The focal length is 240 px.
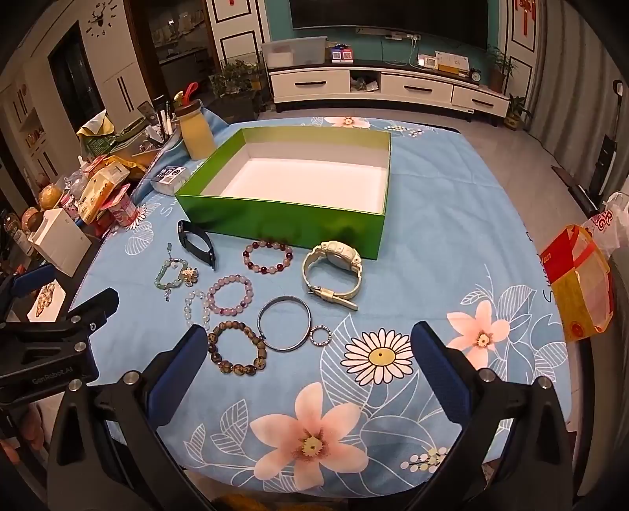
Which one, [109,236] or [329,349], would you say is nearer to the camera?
[329,349]

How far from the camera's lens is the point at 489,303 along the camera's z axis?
9.04 inches

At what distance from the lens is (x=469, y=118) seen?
151.0 cm

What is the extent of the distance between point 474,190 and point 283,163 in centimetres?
35.7

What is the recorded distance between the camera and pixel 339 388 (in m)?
0.204

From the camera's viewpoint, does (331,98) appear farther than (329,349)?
Yes

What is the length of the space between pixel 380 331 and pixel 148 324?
0.287 m

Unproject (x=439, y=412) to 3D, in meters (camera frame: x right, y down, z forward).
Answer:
(0.123, 0.150, 0.171)

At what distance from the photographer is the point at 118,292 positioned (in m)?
0.292

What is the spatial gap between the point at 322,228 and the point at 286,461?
24.5cm

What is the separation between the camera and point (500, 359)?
0.188 m

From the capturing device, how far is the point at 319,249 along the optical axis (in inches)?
10.43

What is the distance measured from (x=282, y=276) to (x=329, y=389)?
14.0 centimetres

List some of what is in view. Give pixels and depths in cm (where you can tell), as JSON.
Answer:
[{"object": "open green box", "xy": [275, 222], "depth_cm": 28.1}, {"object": "brown bead bracelet", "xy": [238, 348]}, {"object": "purple bead bracelet", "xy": [232, 295]}, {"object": "small ring", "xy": [320, 336]}, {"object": "cream watch", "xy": [334, 271], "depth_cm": 28.2}, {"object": "red-and-yellow bag", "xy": [582, 283]}]

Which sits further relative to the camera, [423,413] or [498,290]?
[498,290]

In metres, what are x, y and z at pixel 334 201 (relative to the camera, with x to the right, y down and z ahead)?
(0.035, -0.080, 0.351)

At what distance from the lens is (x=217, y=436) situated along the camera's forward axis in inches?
6.98

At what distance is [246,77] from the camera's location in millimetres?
1526
